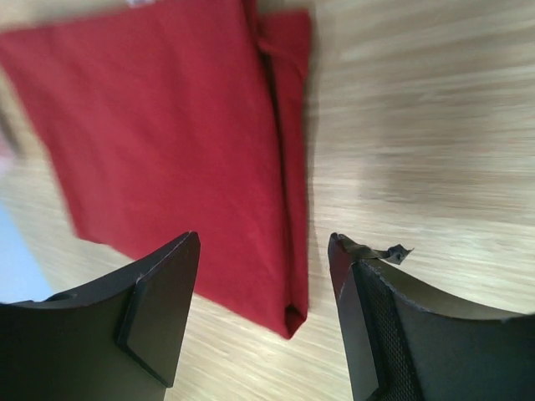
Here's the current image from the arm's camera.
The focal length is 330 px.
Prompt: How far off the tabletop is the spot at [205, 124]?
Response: ~1.8 centimeters

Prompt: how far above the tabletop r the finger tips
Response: ~4.8 centimeters

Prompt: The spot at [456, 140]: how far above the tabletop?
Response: ~0.0 centimeters

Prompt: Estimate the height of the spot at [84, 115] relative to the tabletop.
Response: ~2.5 centimeters

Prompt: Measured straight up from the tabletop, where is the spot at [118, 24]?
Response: ~2.2 centimeters

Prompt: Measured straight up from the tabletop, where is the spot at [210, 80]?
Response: ~1.8 centimeters

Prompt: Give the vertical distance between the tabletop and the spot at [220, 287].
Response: ~2.6 centimeters

